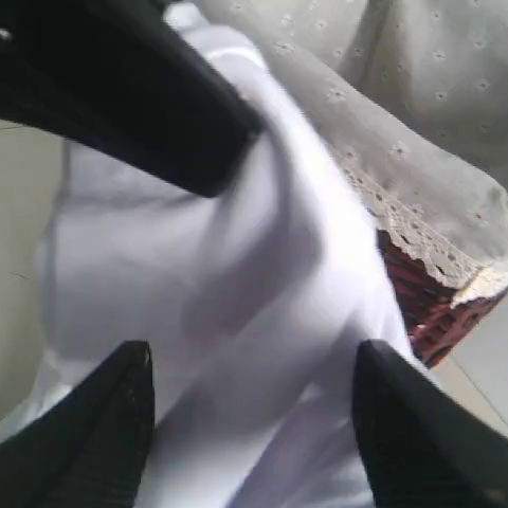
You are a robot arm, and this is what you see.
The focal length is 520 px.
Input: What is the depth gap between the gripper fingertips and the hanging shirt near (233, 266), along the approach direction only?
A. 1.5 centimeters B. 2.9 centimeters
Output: B.
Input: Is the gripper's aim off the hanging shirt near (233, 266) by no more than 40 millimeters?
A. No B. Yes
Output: B.
